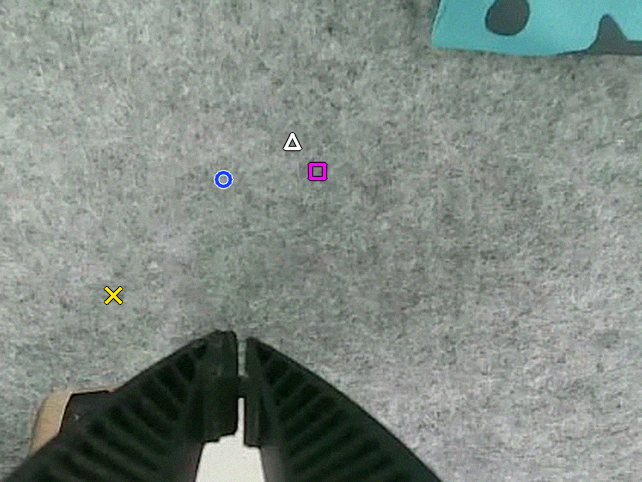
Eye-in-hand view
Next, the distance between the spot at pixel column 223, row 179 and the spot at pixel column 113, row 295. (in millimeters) Around 54 millimeters
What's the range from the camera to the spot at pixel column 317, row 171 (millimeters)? Around 195 millimeters
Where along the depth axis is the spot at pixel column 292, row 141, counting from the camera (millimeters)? Around 191 millimeters
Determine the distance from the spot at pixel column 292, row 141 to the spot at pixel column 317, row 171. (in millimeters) Around 12 millimeters
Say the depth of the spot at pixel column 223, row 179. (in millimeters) Around 196 millimeters
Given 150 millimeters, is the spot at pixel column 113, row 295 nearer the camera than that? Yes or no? No
